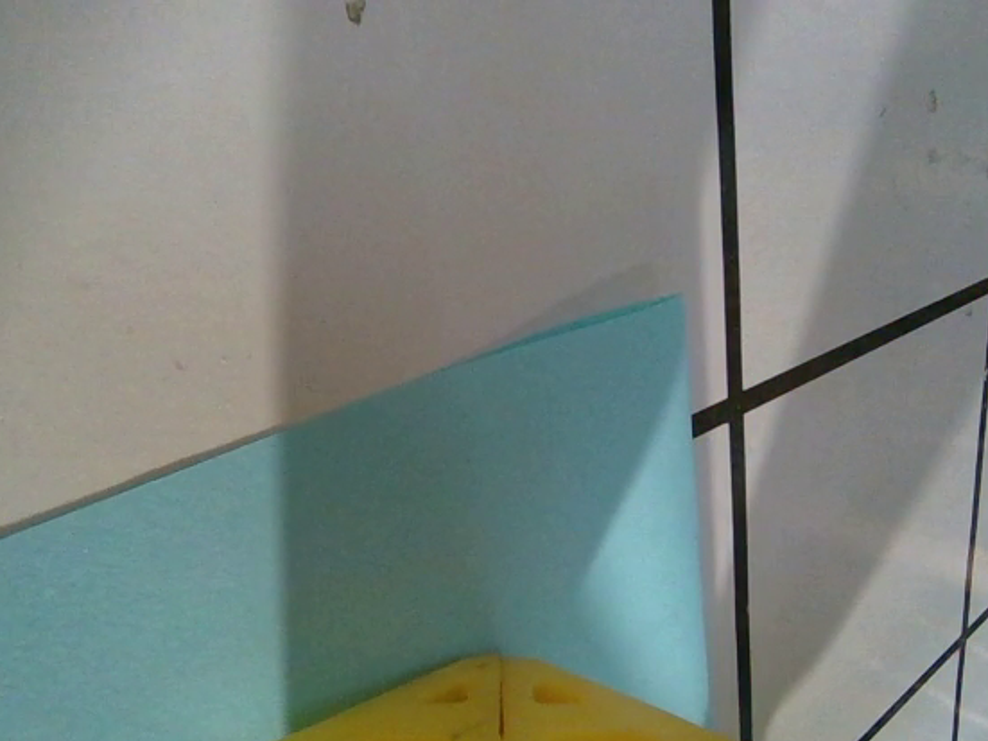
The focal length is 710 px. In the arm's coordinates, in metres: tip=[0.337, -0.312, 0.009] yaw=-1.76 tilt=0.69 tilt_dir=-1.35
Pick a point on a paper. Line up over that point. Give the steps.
Paper: pixel (449, 512)
Going straight down, the gripper lands at: (489, 691)
Offset right in the picture ≈ -0.007 m
Offset up in the picture ≈ 0.026 m
Picture right, in the arm's axes = (cos(yaw), sin(yaw)) = (cos(-1.76), sin(-1.76)) = (-0.188, -0.982)
Picture up, in the arm's axes = (-sin(yaw), cos(yaw)) = (0.982, -0.188)
Move = offset right × picture right + offset up × picture up = -0.007 × (-0.188, -0.982) + 0.026 × (0.982, -0.188) = (0.027, 0.002) m
Goal = tip + move = (0.337, -0.312) + (0.027, 0.002) = (0.364, -0.310) m
Length of the move = √(0.027² + 0.002²) = 0.027 m
Already lined up (within 0.02 m)? 0.027 ≥ 0.02, so no
